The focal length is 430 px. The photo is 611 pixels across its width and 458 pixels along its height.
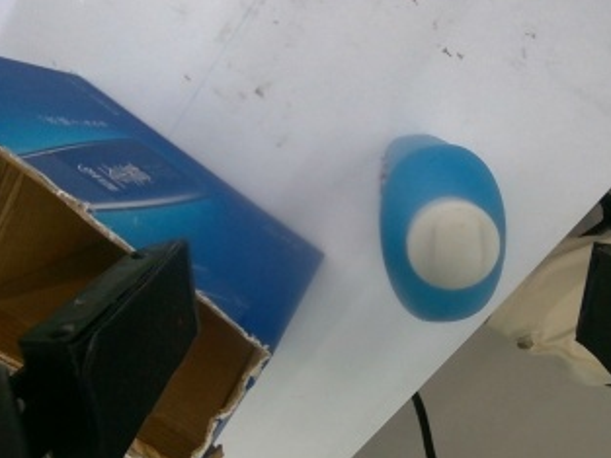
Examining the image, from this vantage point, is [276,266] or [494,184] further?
[276,266]

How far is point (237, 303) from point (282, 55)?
207mm

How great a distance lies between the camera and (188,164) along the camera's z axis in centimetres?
33.2

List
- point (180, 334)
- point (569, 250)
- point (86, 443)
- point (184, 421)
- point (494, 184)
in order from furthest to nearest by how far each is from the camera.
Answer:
point (569, 250) → point (184, 421) → point (494, 184) → point (180, 334) → point (86, 443)

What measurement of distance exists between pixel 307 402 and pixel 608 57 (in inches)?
14.81

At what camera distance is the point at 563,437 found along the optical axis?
1.104 meters

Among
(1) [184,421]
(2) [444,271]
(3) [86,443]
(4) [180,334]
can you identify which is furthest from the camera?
(1) [184,421]

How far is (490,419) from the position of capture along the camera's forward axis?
44.08 inches

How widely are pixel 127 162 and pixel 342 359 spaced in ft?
0.778

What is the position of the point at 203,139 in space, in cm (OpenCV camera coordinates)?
(-8.1, -7.2, 34.9)

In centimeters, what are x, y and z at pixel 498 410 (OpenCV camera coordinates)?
(52.8, 49.7, 110.9)

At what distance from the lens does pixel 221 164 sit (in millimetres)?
351

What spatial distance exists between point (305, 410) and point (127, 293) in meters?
0.356

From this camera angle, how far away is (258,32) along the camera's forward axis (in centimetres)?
32.7

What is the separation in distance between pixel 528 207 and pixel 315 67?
0.658ft

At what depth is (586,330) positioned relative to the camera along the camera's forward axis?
90 mm

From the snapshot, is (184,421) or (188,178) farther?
(188,178)

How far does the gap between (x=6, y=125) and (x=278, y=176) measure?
0.590 ft

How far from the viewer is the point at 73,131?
25.4 centimetres

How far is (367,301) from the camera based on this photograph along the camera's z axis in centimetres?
35.9

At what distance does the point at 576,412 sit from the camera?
42.60 inches

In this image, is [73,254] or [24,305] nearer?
[24,305]

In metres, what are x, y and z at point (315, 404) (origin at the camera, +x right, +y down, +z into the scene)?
(0.010, 0.162, 0.390)
